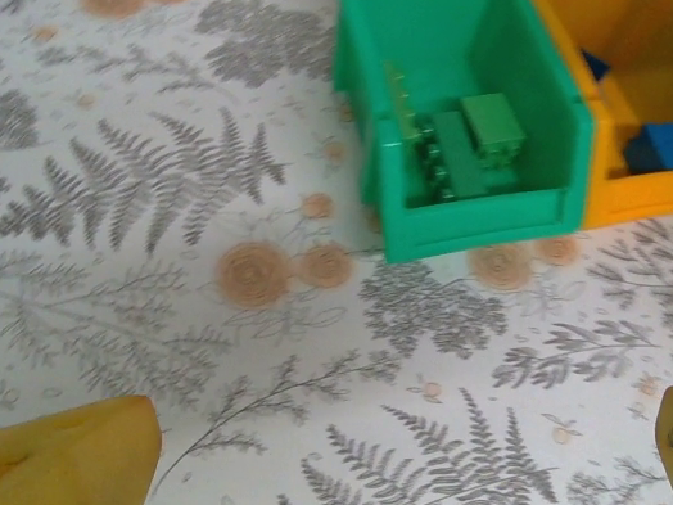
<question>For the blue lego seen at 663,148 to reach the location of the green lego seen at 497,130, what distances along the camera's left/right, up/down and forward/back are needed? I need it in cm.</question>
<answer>left 11.4 cm; up 0.8 cm; back 1.7 cm</answer>
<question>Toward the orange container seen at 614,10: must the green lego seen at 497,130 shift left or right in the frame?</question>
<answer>right</answer>
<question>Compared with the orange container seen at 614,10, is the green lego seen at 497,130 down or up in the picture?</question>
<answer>down</answer>
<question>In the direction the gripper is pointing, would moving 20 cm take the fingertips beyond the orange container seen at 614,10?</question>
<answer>no</answer>
